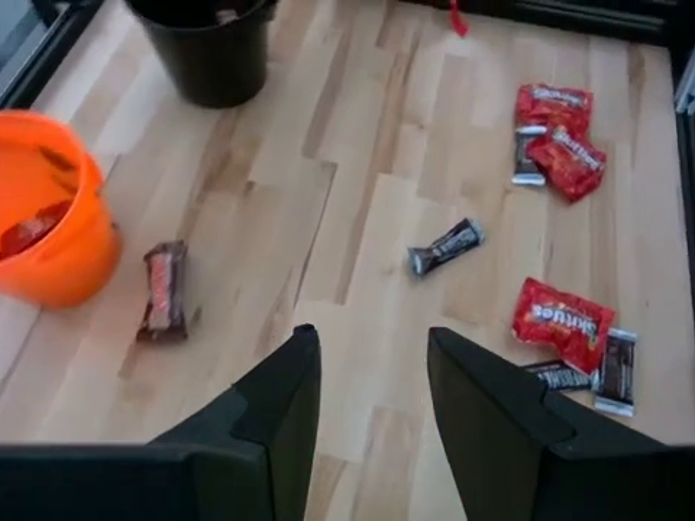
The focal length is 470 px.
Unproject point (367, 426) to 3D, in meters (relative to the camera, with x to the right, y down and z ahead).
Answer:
(0.016, 0.138, 0.388)

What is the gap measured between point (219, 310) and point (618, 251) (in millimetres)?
393

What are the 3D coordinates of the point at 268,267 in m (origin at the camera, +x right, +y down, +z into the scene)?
(-0.076, 0.006, 0.447)

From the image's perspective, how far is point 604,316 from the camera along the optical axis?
1.414ft

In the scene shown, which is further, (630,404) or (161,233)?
(161,233)

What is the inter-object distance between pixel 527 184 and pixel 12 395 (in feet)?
1.725

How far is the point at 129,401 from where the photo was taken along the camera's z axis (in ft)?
1.269

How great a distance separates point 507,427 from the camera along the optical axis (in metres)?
0.068

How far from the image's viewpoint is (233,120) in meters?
0.523

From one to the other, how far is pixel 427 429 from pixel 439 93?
377 millimetres

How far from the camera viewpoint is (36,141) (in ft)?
1.283

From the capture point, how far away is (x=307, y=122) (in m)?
0.527

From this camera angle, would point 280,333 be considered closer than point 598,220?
Yes

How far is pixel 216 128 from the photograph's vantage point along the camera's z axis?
20.39 inches

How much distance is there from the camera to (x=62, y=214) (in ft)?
1.440

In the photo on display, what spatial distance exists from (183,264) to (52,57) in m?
0.329

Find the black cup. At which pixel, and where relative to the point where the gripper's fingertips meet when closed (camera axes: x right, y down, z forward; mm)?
[210, 48], offset (-138, -223, 335)
